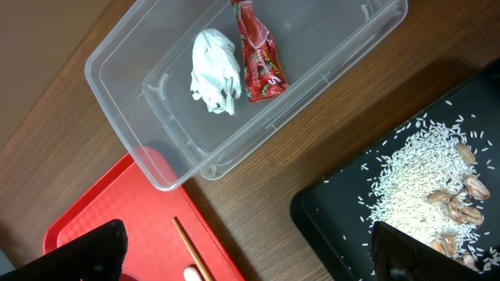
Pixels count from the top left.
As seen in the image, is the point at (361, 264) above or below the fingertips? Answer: Below
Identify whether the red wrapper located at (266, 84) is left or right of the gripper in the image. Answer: right
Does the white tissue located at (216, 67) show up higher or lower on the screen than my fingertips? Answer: Higher
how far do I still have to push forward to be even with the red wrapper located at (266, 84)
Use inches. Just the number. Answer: 9.1
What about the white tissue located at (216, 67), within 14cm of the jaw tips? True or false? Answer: False
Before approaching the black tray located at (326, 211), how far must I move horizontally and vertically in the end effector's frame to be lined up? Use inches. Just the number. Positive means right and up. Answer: 3.7, -5.3
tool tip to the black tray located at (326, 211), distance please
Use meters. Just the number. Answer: 0.237
